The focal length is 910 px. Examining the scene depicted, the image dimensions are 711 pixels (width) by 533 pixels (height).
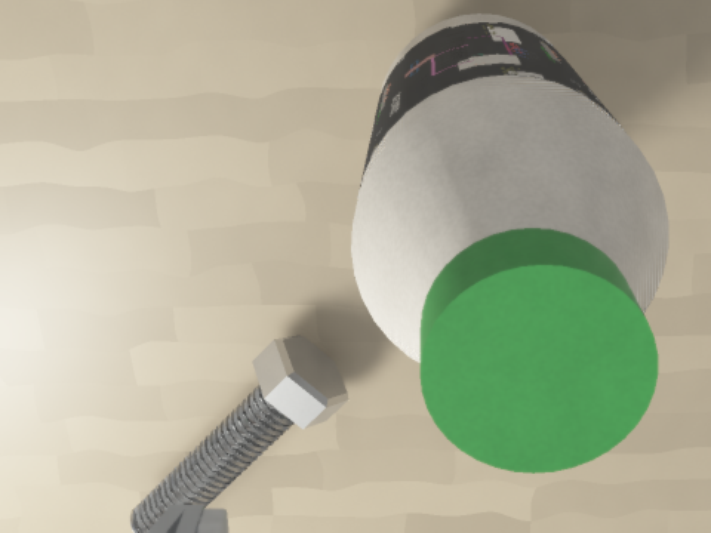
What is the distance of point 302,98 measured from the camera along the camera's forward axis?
0.248m

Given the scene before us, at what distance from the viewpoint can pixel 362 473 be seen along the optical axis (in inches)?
11.53

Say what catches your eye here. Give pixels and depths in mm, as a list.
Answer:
- bottle (508, 247): 116 mm
- bolt (252, 427): 267 mm

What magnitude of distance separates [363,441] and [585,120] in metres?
0.169

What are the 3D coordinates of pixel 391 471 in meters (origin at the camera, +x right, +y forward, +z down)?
(0.012, 0.292, 0.066)

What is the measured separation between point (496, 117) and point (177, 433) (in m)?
0.186

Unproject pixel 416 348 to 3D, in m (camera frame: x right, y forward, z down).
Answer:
(0.010, 0.145, 0.013)

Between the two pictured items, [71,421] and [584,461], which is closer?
[584,461]

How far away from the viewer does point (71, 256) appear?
271 mm

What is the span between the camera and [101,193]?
26.2 centimetres

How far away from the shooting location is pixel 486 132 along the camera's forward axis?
13.9 centimetres

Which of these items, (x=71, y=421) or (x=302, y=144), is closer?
(x=302, y=144)

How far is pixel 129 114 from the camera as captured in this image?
253mm

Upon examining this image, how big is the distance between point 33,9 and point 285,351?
11.4cm

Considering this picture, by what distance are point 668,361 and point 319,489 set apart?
117 millimetres

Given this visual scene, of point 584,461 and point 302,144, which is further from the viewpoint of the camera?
point 302,144

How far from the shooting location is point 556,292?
0.110 meters

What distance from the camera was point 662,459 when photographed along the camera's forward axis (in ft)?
0.930
